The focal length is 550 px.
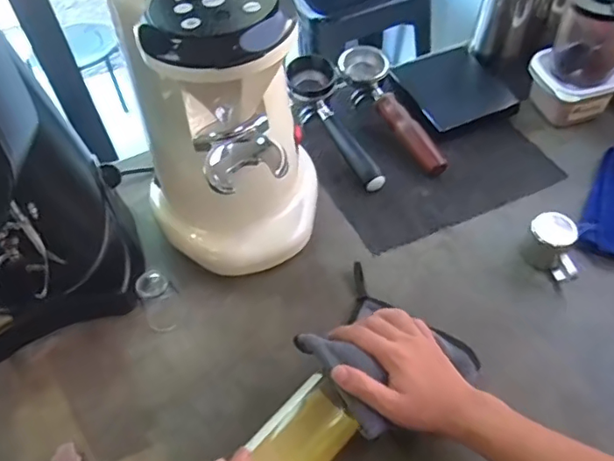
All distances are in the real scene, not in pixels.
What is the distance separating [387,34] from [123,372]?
1363 millimetres

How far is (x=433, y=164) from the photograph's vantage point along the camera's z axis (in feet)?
2.375

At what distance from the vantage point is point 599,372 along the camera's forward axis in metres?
0.572

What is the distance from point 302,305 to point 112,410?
0.227m

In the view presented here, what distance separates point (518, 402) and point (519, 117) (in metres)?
0.424

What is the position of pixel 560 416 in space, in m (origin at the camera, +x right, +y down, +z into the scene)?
(0.248, 0.183, 0.545)

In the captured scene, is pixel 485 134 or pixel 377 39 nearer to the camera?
pixel 485 134

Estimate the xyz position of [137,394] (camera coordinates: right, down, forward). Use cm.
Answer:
(-17.7, 17.1, 57.6)

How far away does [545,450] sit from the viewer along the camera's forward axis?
0.433 meters

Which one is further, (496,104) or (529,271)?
(496,104)

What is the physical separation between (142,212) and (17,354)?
22.1 cm

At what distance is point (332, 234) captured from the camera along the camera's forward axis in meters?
0.702

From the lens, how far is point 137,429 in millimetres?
553

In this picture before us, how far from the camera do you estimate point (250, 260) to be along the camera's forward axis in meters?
0.630

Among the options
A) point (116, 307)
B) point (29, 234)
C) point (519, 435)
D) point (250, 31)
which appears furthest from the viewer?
point (116, 307)

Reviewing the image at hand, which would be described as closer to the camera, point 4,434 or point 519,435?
point 519,435

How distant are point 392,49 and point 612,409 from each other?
1.246 metres

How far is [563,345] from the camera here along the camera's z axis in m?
0.588

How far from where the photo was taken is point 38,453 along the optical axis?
54.5cm

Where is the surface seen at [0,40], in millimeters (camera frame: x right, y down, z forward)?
(-262, -162, 470)

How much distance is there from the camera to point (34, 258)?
55.0cm

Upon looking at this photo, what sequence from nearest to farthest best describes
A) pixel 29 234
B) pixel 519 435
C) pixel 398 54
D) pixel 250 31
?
pixel 250 31 < pixel 519 435 < pixel 29 234 < pixel 398 54

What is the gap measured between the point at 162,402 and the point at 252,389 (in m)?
0.094
